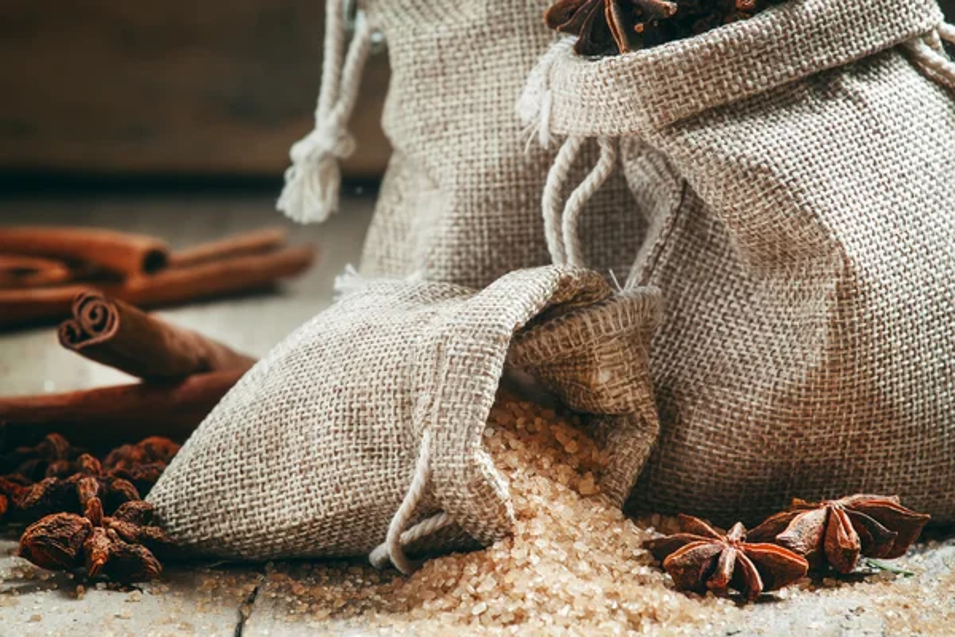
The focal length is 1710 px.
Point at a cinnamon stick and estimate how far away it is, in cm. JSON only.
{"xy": [214, 277], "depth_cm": 46.4}
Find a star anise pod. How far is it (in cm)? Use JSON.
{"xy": [844, 529], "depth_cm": 27.2}
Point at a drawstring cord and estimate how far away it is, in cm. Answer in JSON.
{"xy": [406, 515], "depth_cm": 26.7}
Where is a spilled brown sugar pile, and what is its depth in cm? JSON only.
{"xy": [522, 567], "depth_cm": 26.5}
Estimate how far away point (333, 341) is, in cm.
28.9
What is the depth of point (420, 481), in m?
0.26
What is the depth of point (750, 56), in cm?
27.2
